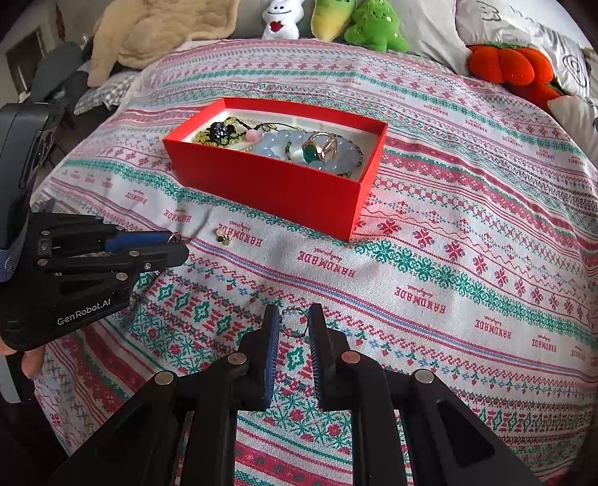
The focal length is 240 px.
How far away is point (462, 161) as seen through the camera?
8.48 inches

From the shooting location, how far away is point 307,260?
0.551ft

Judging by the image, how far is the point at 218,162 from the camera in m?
0.172

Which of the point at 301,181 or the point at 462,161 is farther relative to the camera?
the point at 462,161

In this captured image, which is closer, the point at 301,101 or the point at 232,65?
the point at 301,101

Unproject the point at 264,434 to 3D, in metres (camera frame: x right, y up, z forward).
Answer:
(-0.018, -0.103, 0.099)

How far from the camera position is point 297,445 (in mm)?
96

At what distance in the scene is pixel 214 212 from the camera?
0.194 m

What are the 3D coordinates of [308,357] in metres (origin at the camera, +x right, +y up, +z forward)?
(0.006, -0.068, 0.132)

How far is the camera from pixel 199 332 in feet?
0.464

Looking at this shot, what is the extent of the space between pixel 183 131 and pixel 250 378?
0.733 feet

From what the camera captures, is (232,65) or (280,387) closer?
(280,387)

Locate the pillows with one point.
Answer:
(499, 20)

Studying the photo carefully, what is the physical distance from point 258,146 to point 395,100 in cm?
25.4

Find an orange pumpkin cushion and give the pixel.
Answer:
(506, 64)

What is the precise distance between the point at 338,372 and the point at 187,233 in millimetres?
168

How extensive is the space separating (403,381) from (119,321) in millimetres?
188

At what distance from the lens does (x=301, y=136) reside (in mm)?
187

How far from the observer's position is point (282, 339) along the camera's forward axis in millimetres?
139
